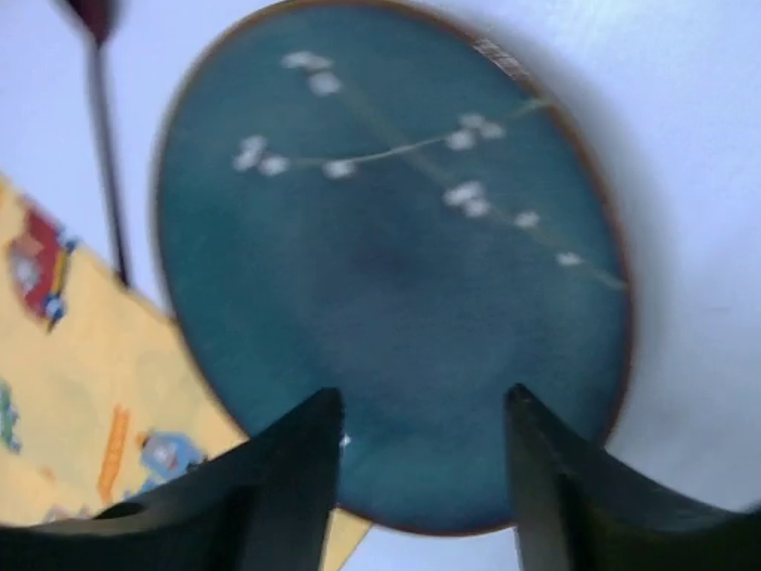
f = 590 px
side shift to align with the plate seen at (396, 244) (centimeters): left 1.3
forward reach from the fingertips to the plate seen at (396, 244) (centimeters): 9.4
